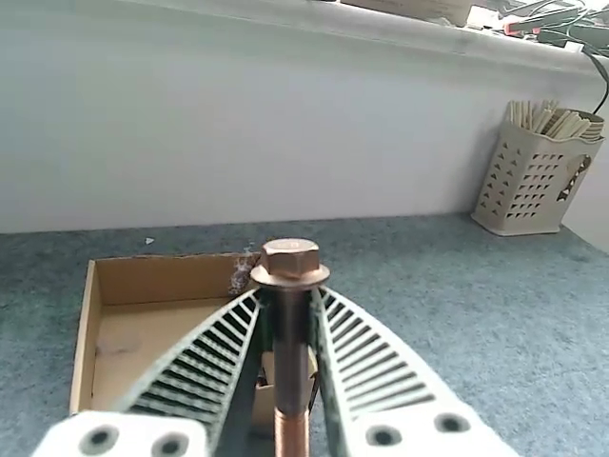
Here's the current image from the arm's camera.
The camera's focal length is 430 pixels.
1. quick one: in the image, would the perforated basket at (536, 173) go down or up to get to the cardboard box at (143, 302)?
down
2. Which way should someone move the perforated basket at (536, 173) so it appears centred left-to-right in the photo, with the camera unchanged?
left
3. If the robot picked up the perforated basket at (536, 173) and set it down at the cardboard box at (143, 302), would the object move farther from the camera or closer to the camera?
closer
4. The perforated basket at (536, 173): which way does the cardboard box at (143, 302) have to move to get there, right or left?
right
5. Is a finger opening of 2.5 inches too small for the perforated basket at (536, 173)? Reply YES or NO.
YES
